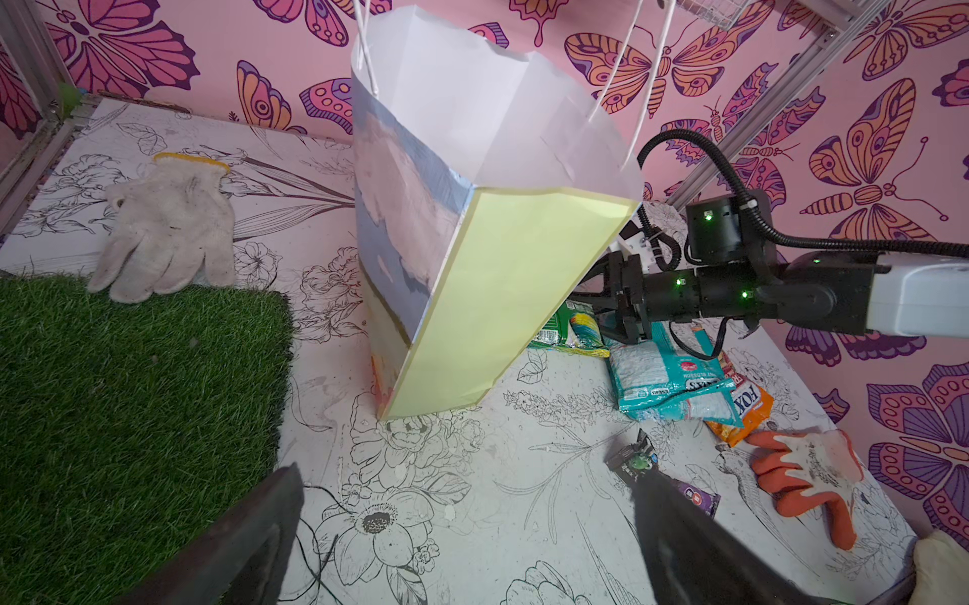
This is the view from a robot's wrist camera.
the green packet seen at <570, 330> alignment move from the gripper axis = right by 146 mm, then down by 155 mm
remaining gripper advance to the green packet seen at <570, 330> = 323 mm
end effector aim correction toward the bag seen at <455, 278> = left by 3 mm, then up by 5 mm
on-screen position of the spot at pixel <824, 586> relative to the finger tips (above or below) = below
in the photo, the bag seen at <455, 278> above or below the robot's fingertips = above
